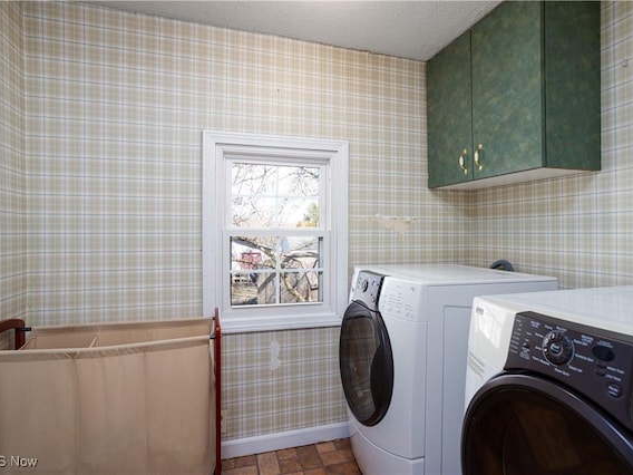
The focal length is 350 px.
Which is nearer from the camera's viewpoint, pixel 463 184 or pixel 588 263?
pixel 588 263

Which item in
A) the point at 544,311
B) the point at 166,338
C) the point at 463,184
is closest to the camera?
the point at 544,311

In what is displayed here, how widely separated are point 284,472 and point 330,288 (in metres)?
1.00

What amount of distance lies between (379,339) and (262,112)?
4.60 feet

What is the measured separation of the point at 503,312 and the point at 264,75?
179 centimetres

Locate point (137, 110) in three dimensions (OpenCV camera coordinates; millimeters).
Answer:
(-934, -663, 1896)

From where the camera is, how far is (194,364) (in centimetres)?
148

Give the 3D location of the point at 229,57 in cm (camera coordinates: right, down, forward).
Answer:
(-49, -101, 201)

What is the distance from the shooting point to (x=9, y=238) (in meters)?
1.65

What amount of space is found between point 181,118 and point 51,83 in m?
0.61

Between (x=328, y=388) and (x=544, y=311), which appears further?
(x=328, y=388)

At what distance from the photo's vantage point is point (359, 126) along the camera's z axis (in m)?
2.20

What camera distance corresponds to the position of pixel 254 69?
204 centimetres

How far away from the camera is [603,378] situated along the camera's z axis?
631 mm

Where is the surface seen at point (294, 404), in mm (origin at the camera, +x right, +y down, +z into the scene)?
(-125, 983, 2092)

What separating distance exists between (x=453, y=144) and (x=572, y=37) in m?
0.72

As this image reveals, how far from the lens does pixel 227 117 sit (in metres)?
2.00

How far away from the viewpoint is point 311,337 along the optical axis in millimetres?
2119

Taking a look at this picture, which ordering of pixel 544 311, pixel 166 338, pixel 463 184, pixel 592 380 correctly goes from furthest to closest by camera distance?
1. pixel 463 184
2. pixel 166 338
3. pixel 544 311
4. pixel 592 380

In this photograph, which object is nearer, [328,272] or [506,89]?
[506,89]

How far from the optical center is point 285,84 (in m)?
2.08

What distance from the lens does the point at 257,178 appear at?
213 cm

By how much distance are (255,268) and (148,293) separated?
579 millimetres
